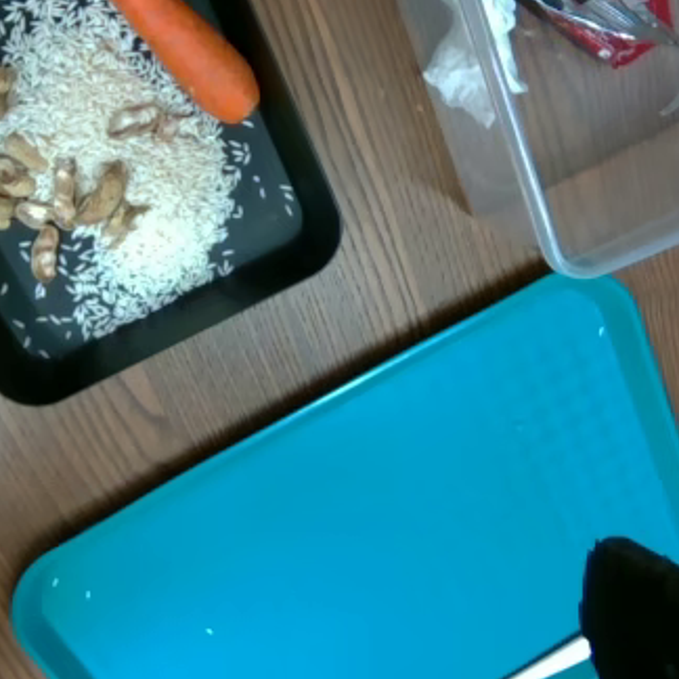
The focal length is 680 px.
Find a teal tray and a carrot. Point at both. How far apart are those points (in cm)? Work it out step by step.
Teal tray: at (351, 562), depth ≈ 43.2 cm
Carrot: at (198, 55), depth ≈ 30.9 cm
Gap in the image plane ≈ 28.7 cm
Depth gap = 43.2 − 30.9 = 12.3 cm
Distance = √(gap in the image plane² + depth gap²) = √(28.7² + 12.3²) = 31.2 cm
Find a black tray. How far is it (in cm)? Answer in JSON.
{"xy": [42, 363], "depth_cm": 36.0}
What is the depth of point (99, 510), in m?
0.39
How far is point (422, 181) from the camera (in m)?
0.37
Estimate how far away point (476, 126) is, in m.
0.33
